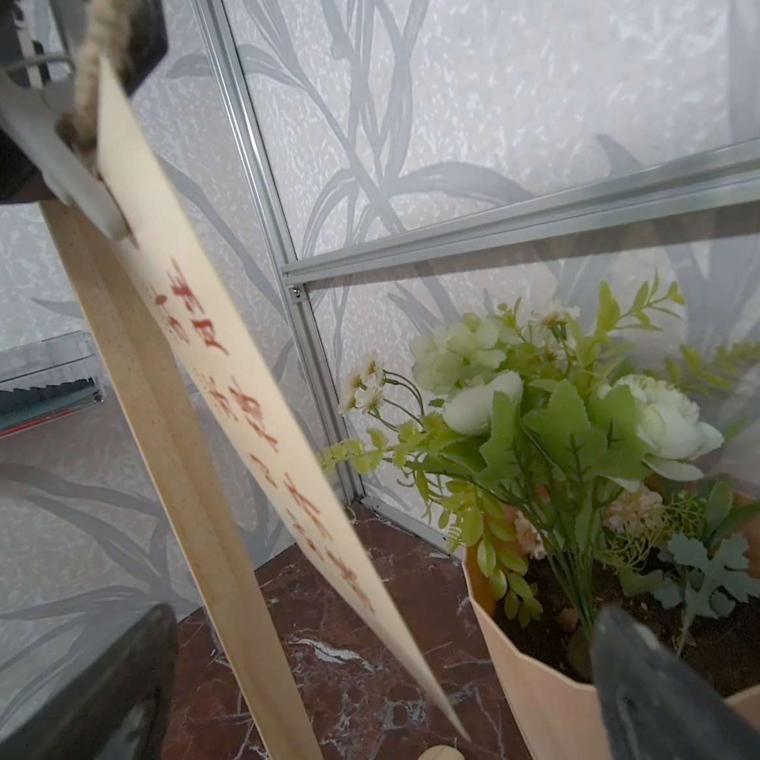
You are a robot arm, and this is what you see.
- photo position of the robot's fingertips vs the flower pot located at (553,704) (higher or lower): Higher
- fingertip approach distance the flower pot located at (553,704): 7.3cm
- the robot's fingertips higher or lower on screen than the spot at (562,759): Higher
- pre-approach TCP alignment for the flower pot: Right: 9.1cm, down: 16.4cm
